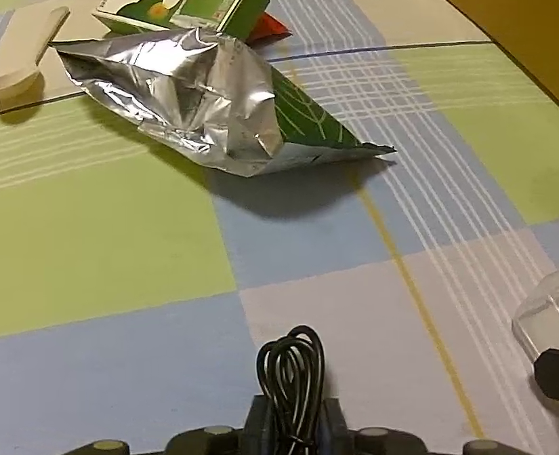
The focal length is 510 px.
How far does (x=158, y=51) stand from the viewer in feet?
0.827

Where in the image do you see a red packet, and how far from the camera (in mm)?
(270, 30), 334 mm

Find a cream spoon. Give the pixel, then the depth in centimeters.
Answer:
(26,55), 33.5 centimeters

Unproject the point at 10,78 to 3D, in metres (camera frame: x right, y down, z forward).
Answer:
(-0.178, -0.103, 0.292)

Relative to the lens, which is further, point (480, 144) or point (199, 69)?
point (480, 144)

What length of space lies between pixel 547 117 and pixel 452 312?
0.182 metres

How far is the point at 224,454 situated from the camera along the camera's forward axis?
9.7cm

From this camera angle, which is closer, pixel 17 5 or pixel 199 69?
pixel 199 69

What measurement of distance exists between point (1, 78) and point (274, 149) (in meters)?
0.216

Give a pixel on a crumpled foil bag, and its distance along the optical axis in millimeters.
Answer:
[200,102], 241 millimeters

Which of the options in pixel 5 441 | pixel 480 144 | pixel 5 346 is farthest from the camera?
pixel 480 144

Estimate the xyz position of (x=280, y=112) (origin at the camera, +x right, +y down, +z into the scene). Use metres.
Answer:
(0.000, -0.050, 0.218)

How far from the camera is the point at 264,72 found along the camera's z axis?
0.231 m

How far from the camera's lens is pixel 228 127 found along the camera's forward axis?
0.221 metres

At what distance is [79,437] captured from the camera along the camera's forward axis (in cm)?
16.3

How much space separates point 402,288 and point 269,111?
95 millimetres

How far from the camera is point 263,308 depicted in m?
0.201

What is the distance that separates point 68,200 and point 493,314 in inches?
8.19

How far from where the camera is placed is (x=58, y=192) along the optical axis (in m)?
0.245

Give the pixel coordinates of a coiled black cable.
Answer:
(291,367)

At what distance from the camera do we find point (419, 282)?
0.210 meters
